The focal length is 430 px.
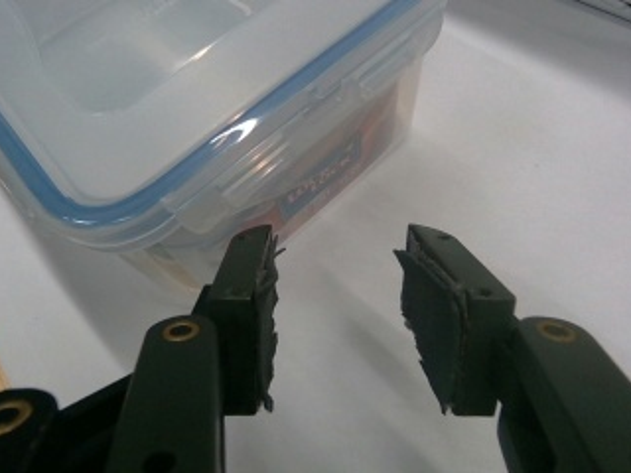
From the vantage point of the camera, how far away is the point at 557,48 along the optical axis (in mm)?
185

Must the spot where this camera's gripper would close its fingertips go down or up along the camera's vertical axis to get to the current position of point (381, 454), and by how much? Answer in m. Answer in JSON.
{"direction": "down", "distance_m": 0.055}

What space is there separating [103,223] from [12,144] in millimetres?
33

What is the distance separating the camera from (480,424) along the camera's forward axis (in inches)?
4.83

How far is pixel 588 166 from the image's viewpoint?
0.515 feet

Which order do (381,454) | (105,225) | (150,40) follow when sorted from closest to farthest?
(105,225), (381,454), (150,40)

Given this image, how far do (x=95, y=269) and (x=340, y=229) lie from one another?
0.093 meters

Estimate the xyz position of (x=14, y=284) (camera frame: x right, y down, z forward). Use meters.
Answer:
(-0.114, 0.018, 0.158)

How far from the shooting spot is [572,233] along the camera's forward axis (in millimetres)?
146

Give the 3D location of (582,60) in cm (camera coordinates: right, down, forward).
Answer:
(11.1, -7.3, 18.0)

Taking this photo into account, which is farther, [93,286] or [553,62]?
[553,62]

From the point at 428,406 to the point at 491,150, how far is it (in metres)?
0.097

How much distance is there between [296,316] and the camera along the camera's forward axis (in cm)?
14.2

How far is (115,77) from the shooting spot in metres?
0.204

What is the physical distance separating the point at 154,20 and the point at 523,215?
201 mm

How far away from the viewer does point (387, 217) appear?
15.5cm

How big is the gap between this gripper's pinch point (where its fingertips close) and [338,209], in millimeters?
49

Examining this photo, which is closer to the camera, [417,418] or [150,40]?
[417,418]

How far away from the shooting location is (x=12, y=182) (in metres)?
0.093

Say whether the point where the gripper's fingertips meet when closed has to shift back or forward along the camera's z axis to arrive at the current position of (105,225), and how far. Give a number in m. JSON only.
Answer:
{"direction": "back", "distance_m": 0.024}

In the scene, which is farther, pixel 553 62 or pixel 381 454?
pixel 553 62

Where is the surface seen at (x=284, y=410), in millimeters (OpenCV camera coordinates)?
(-9, 53, 129)

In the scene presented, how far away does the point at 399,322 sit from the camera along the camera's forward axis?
0.138 metres

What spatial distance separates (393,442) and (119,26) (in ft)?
0.759

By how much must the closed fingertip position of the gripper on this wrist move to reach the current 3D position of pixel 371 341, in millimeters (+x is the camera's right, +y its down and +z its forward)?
(12, 27, 23)

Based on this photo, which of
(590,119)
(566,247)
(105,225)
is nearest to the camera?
(105,225)

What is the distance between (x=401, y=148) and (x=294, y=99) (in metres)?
0.081
